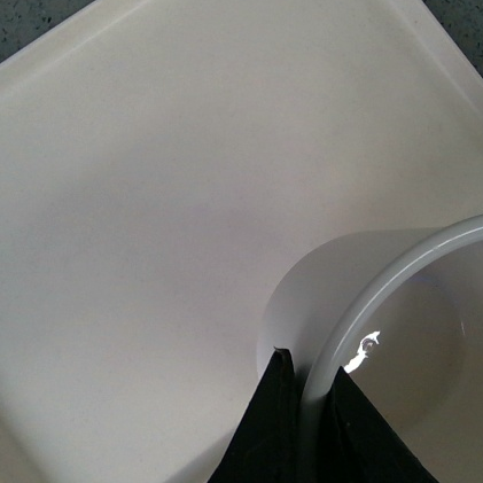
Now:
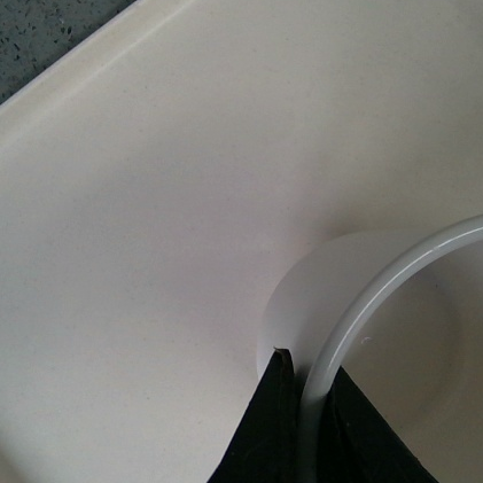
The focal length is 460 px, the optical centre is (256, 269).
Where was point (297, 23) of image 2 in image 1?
[238, 20]
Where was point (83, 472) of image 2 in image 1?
[38, 386]
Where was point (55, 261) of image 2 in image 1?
[26, 205]
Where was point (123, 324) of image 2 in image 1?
[80, 259]
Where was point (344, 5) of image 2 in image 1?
[277, 7]
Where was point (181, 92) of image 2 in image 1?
[139, 71]
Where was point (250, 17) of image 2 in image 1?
[199, 14]
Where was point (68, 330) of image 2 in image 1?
[33, 264]
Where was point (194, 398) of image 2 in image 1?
[138, 324]
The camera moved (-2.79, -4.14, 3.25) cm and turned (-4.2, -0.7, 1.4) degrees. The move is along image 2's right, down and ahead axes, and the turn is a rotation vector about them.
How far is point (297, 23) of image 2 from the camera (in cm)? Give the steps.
Same point in image 1: (238, 20)
Lens distortion: small
With the camera's turn undone = (238, 20) rotated by (4.2, 0.7, -1.4) degrees = (236, -25)
Shift in x = 236 - 297 = -61 px
Pixels from centre = 236 - 256 = -20 px
Depth = (focal length * move right - pixels from centre * move ahead) / shift = (460 * (-2.79) - (-20) * 3.25) / (-61) = (-1283.4 - (-65)) / (-61) = -1218.4 / (-61) = 20.0 cm
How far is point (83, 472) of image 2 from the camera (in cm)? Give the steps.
Same point in image 1: (38, 386)
Lens distortion: small
With the camera's turn undone = (38, 386) rotated by (4.2, 0.7, -1.4) degrees = (51, 355)
Shift in y = 355 - 472 = -117 px
Pixels from centre = 355 - 269 = 86 px
Depth = (focal length * move down - pixels from centre * move ahead) / shift = (460 * (-4.14) - 86 * 3.25) / (-117) = (-1904.4 - 279.5) / (-117) = -2183.9 / (-117) = 18.7 cm
